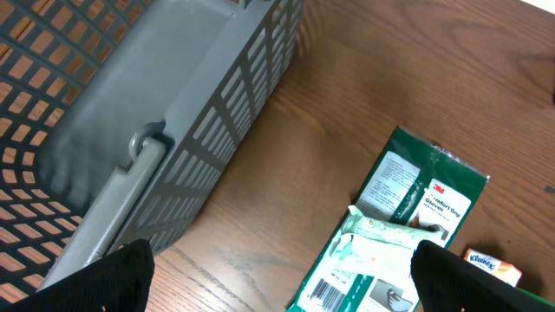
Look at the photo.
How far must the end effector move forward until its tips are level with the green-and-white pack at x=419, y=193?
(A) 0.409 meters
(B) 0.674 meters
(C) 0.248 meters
(C)
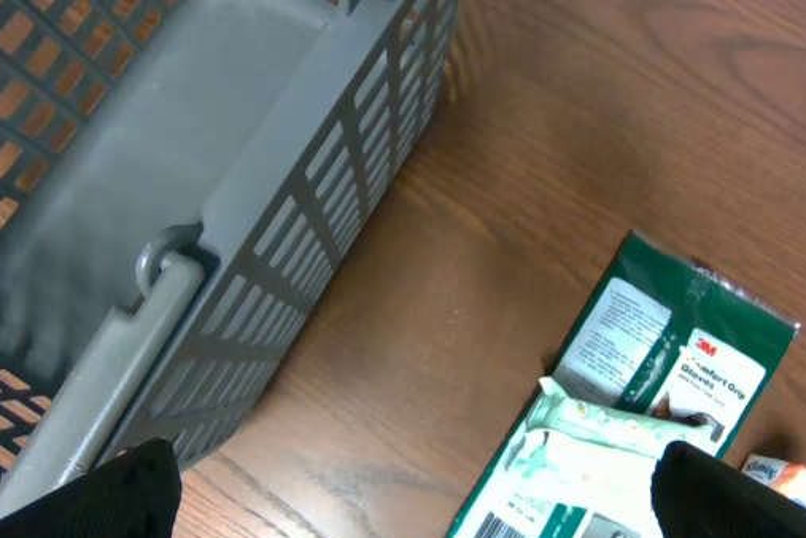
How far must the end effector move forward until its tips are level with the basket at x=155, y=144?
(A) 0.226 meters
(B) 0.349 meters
(B)
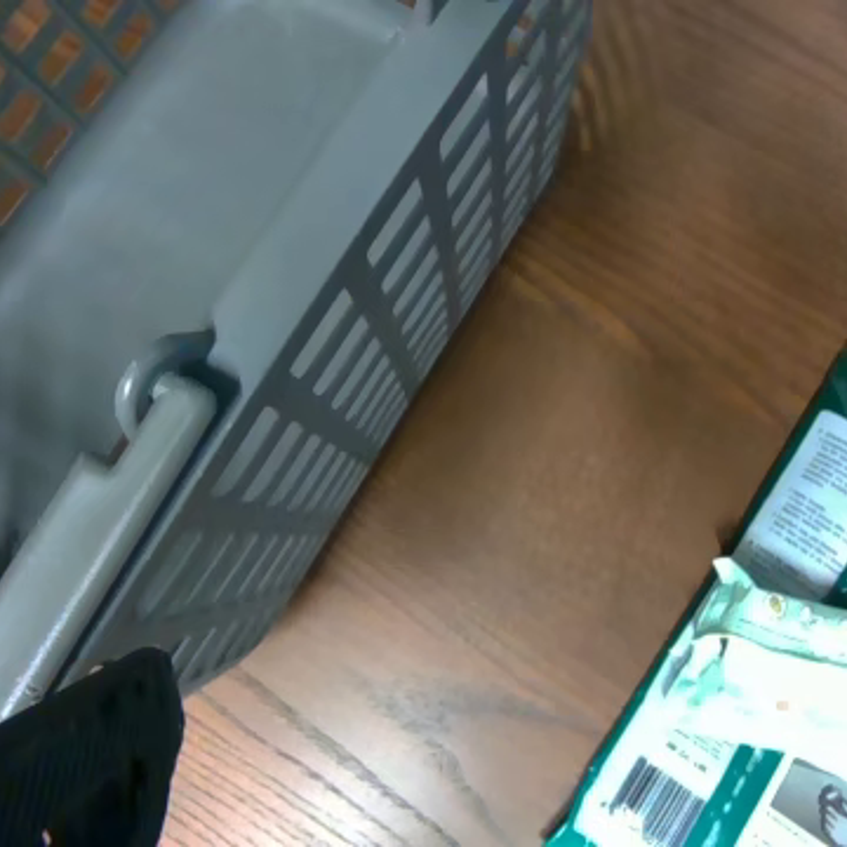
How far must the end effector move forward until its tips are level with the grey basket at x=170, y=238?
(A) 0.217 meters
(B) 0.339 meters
(B)
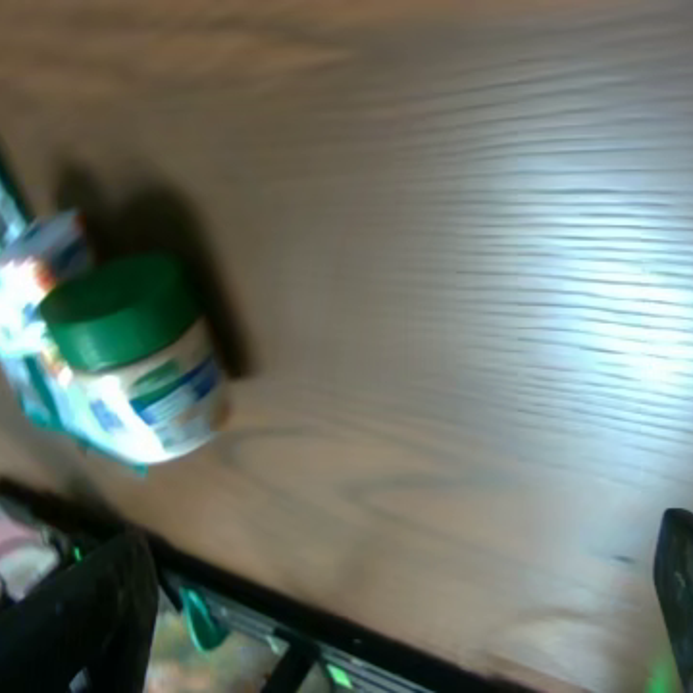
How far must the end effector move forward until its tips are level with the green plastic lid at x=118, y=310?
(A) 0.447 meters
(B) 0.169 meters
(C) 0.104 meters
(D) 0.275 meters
(B)
